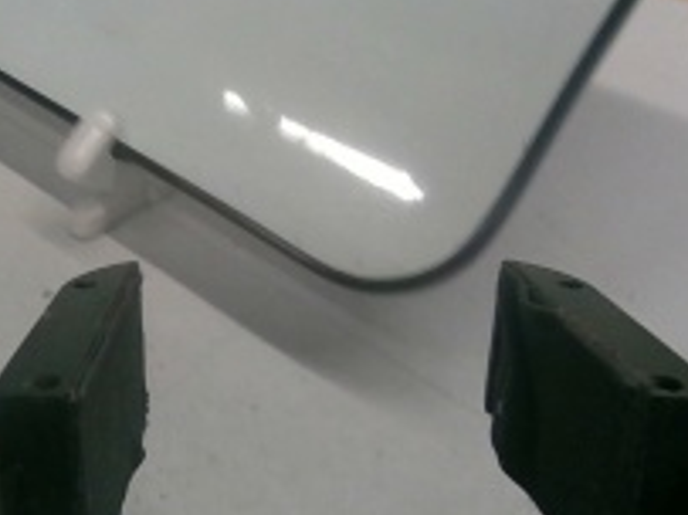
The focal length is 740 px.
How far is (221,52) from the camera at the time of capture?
20.8 cm

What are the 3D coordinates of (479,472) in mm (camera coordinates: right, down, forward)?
(33, 53, 186)

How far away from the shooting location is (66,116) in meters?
0.220

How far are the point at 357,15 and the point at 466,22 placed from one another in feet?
0.093

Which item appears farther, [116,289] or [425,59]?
[425,59]

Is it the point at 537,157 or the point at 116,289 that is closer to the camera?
the point at 116,289

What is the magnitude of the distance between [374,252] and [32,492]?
0.124 m

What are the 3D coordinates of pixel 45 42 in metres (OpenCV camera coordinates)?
(-0.096, -0.069, 0.227)

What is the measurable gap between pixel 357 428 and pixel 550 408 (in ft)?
0.351

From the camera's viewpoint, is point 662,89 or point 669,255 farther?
point 662,89

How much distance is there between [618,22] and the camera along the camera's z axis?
0.181 m

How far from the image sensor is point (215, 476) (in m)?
0.174

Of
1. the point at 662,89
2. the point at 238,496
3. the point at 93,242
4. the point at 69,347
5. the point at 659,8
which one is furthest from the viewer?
the point at 659,8

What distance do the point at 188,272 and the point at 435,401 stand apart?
0.082 m

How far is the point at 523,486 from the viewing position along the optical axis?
0.095m

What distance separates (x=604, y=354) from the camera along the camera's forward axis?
0.080 m

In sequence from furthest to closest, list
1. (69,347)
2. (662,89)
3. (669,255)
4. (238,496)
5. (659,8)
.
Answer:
(659,8)
(662,89)
(669,255)
(238,496)
(69,347)

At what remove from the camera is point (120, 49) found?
0.218 m

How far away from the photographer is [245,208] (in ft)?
0.641

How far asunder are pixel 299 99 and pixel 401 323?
0.071 m

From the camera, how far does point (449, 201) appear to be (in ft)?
0.597

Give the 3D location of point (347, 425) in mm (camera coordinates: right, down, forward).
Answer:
(0, 43, 191)

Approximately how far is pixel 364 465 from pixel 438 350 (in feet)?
0.147
